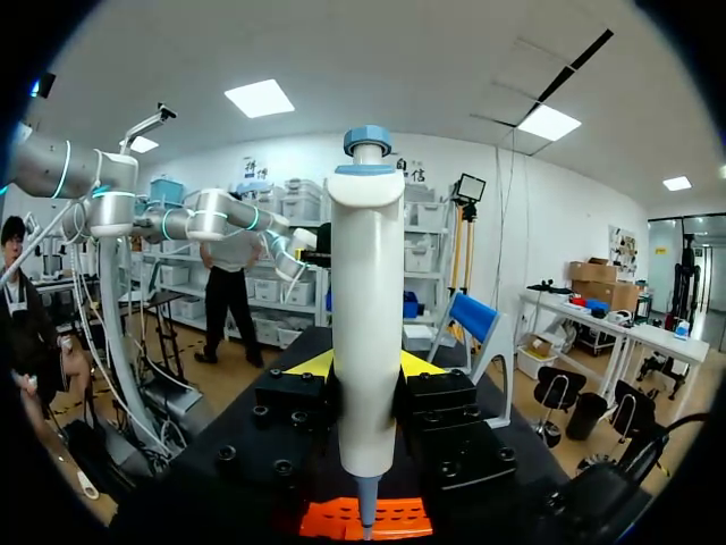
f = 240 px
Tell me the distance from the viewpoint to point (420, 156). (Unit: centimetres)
264.3 cm
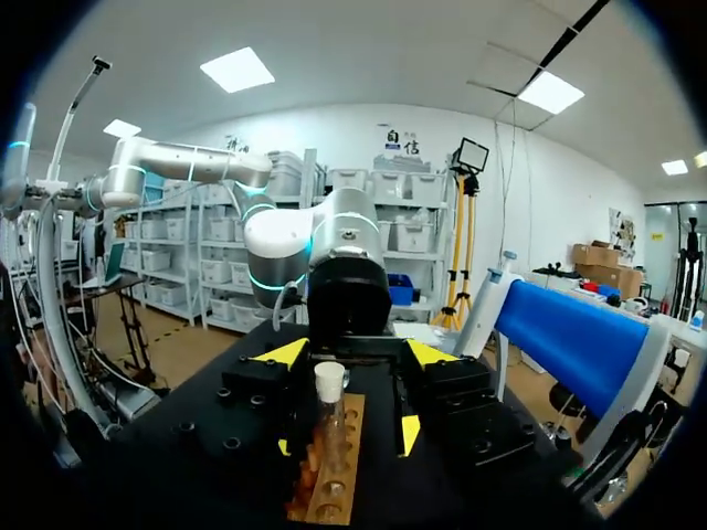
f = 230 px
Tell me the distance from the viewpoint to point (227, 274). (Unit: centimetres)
207.2 cm
